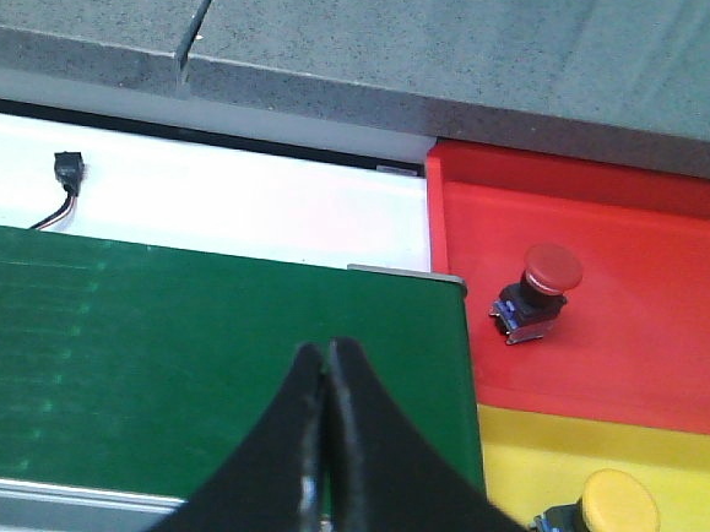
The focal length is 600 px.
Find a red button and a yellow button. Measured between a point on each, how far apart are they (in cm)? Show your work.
Red button: pixel (554, 271), depth ≈ 39.6 cm
Yellow button: pixel (617, 504), depth ≈ 30.1 cm
Gap in the image plane ≈ 10.8 cm
Depth gap = 39.6 - 30.1 = 9.5 cm
Total distance = √(gap in the image plane² + depth gap²) = √(10.8² + 9.5²) = 14.4 cm
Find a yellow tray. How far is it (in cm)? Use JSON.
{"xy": [541, 457], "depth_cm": 38.8}
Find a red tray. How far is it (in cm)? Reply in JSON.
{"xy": [628, 354], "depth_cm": 45.1}
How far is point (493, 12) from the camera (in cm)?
59.0
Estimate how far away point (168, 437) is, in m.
0.302
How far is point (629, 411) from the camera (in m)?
0.385
